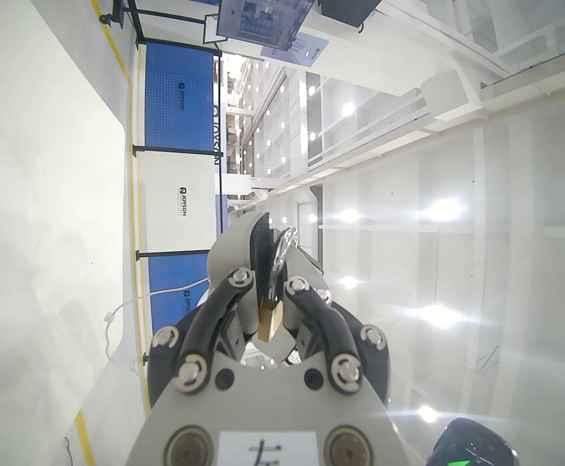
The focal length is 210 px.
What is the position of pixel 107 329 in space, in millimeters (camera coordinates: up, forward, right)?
(-232, 482, -399)

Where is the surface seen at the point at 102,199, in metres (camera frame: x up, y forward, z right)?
(0.072, 0.445, -0.377)

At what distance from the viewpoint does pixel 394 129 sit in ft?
19.217

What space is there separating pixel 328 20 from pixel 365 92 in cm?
395.1

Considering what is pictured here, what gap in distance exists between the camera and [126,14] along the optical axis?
207.5 centimetres

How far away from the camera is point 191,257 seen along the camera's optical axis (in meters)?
3.006

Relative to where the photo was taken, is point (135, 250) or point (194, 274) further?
point (194, 274)

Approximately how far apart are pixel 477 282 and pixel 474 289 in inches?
8.40

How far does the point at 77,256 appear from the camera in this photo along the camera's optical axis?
353 mm

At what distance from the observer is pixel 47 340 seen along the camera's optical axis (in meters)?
0.269

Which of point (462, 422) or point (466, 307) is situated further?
point (466, 307)

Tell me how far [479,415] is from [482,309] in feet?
8.371

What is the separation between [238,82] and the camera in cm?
729.9

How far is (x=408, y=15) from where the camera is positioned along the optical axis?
271.7cm

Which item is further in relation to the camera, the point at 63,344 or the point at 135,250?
the point at 135,250

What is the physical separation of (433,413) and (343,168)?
753.7 centimetres

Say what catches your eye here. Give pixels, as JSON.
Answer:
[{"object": "lock", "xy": [269, 320]}, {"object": "shackle", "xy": [283, 255]}]

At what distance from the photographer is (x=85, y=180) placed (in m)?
0.373
